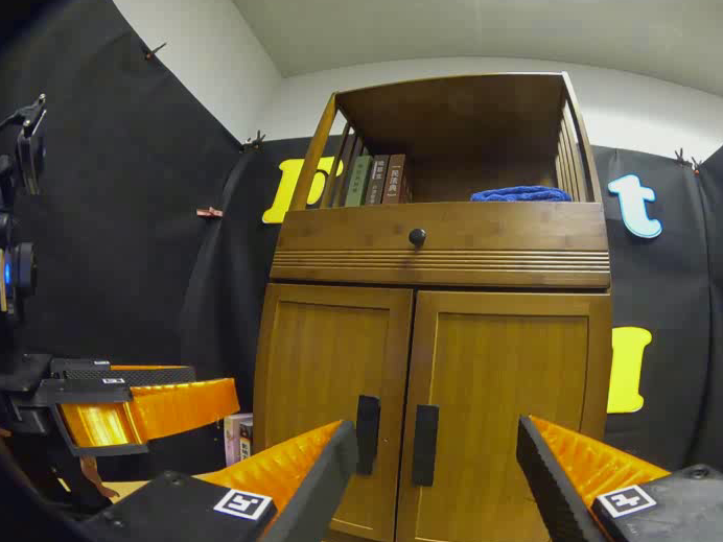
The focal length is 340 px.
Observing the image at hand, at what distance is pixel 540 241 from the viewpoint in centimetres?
40.4

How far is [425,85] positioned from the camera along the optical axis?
0.687 m

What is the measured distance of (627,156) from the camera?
0.891 meters

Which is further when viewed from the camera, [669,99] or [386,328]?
[669,99]

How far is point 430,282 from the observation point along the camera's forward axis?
448mm

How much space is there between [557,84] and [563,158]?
212mm

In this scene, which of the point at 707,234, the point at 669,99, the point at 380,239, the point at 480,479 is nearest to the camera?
the point at 480,479

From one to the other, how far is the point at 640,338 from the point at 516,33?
6.899 feet

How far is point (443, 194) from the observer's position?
0.908 metres

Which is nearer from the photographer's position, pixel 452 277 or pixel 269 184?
pixel 452 277

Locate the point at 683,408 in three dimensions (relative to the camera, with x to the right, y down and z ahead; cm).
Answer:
(97.3, 51.6, 59.2)

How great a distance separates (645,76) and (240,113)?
2692 mm

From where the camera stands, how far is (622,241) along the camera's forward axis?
2.673 ft

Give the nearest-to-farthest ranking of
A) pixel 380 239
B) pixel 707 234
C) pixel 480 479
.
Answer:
pixel 480 479 < pixel 380 239 < pixel 707 234

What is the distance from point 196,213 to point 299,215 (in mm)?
721

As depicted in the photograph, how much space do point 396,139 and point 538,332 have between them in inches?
29.94

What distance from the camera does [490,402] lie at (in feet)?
1.198

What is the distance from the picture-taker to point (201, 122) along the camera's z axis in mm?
1074

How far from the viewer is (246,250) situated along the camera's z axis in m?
1.122

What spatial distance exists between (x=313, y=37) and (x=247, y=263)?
1.880 meters

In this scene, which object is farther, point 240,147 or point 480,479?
point 240,147

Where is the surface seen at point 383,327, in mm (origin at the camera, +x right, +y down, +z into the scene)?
(30, 89, 460)

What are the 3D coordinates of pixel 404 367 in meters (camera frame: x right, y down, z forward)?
(0.055, 0.147, 0.432)
